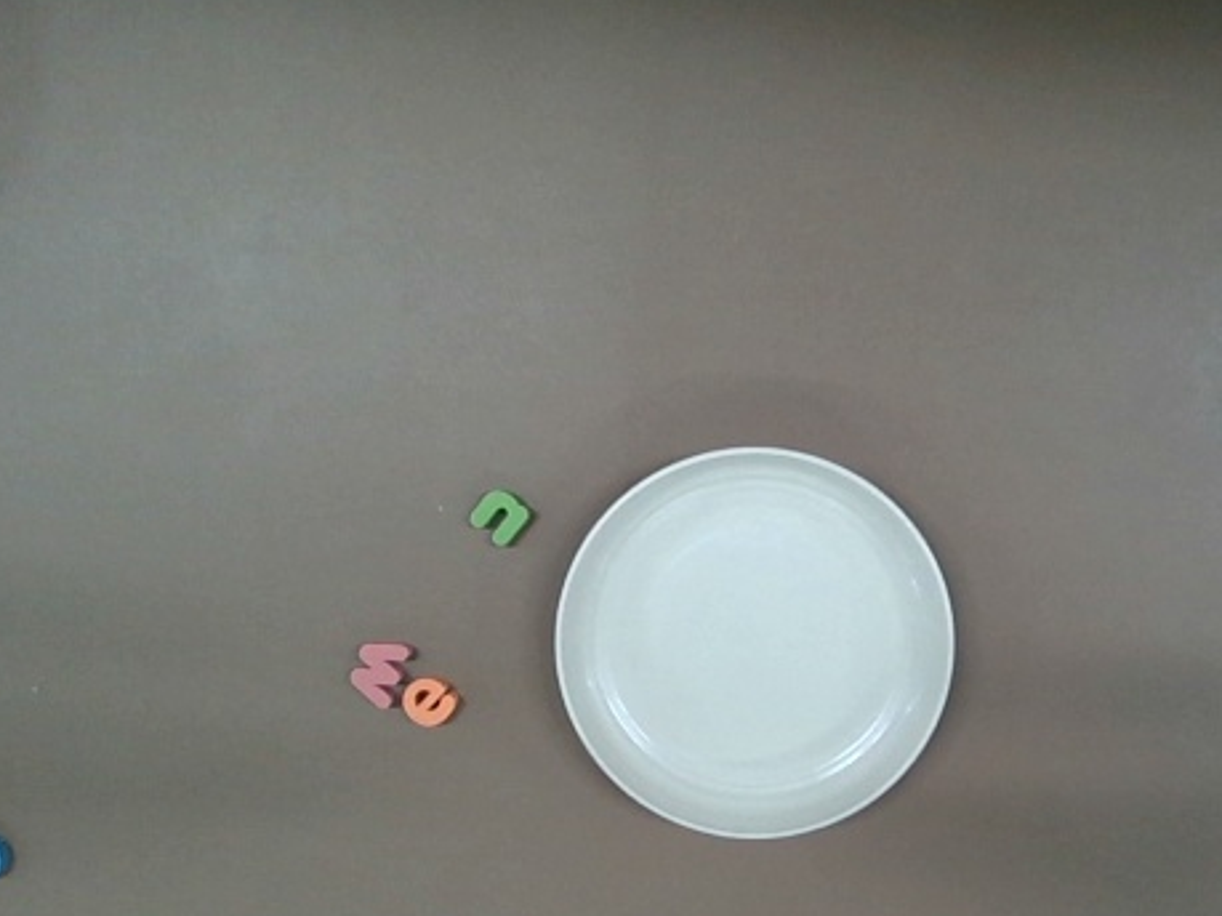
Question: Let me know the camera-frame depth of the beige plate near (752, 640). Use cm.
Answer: Roughly 53.1 cm from the viewpoint.

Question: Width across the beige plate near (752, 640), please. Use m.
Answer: About 0.200 m, judging by the image.

